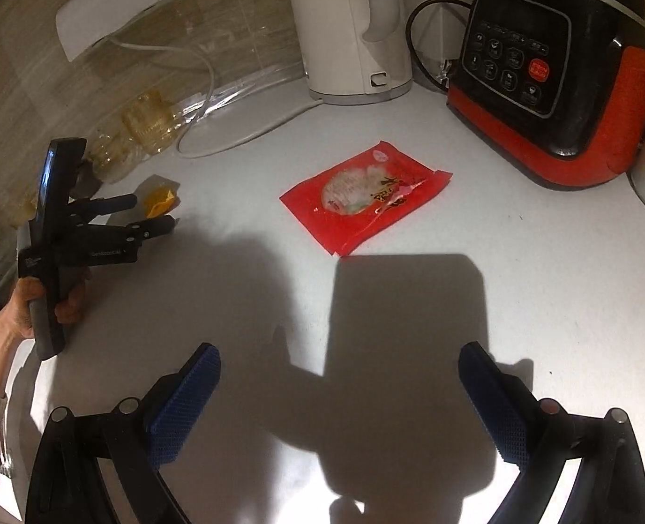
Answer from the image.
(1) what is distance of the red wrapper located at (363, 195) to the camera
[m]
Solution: 0.220 m.
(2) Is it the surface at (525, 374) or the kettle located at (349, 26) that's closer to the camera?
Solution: The surface at (525, 374).
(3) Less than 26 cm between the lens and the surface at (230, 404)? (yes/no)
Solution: Yes.
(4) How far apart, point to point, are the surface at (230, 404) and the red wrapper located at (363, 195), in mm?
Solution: 178 mm.
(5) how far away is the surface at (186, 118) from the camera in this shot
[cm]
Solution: 40.2 cm.
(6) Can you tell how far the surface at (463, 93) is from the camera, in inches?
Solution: 9.2 in.
